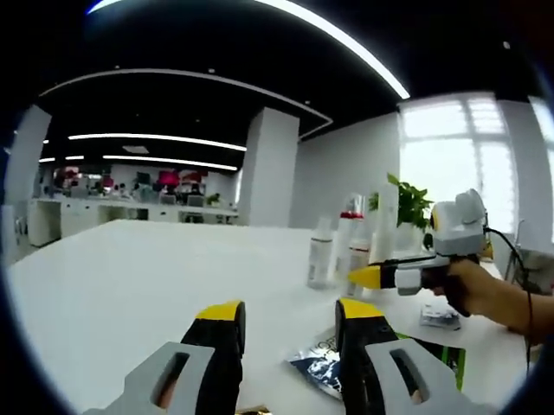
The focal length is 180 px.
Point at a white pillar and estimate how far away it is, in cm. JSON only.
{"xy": [272, 144], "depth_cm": 279.5}
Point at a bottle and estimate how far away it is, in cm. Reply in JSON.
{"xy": [322, 239], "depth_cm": 28.5}
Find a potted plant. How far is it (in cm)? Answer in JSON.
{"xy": [412, 222], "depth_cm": 76.6}
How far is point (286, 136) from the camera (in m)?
2.882
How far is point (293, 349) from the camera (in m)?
0.133
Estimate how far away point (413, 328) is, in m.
0.150
